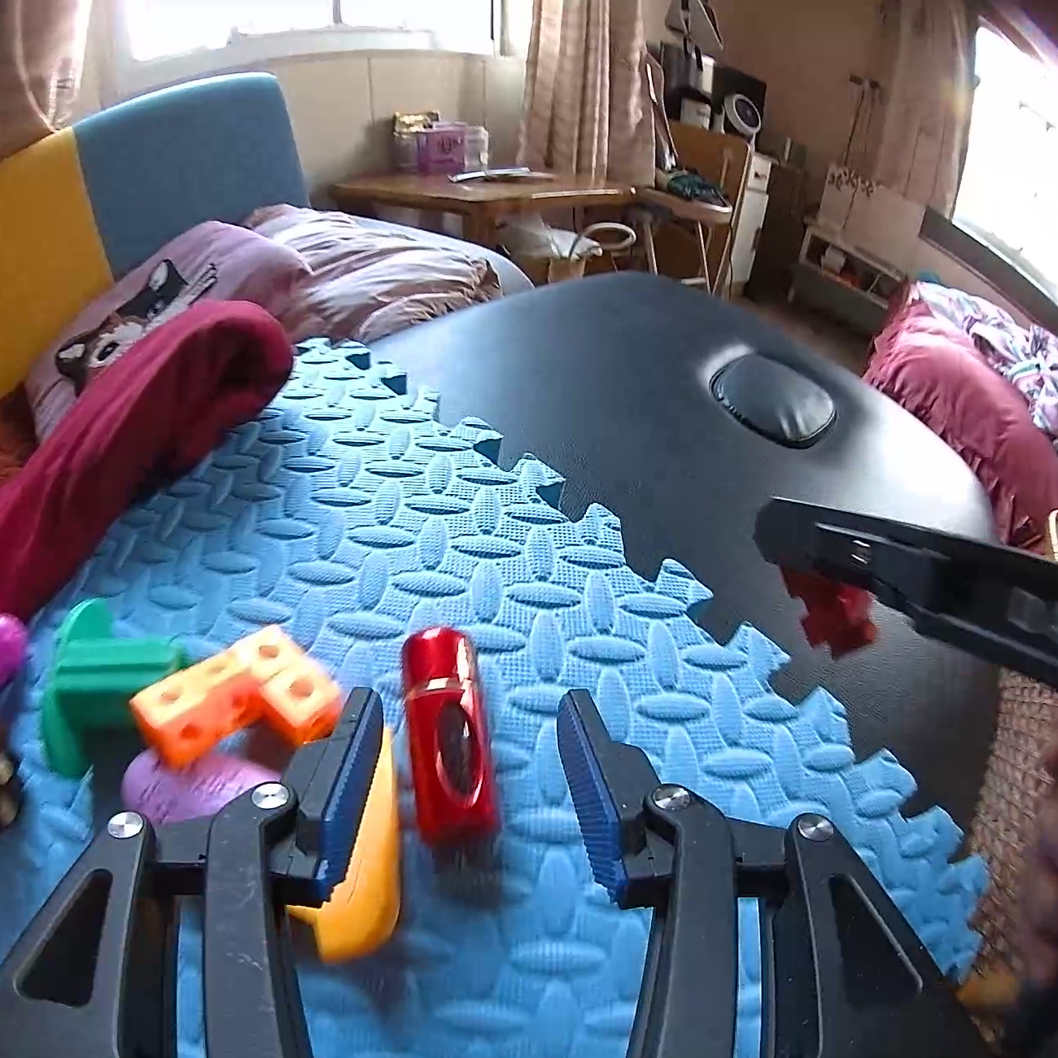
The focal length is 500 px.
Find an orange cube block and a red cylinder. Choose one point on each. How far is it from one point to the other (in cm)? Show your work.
Orange cube block: at (236, 701), depth ≈ 14.7 cm
Red cylinder: at (448, 749), depth ≈ 14.1 cm
Offset across the image ≈ 7.0 cm
Depth offset = 14.7 - 14.1 = 0.6 cm
Straight-line distance = sqrt(offset across the image^2 + depth offset^2) = sqrt(7.0^2 + 0.6^2) = 7.0 cm
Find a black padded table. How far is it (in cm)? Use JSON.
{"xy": [635, 391], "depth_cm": 32.0}
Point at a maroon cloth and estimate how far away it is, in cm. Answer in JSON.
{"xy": [106, 456], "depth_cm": 20.1}
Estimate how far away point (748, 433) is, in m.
0.32
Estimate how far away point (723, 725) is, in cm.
16.7
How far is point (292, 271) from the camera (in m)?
0.41
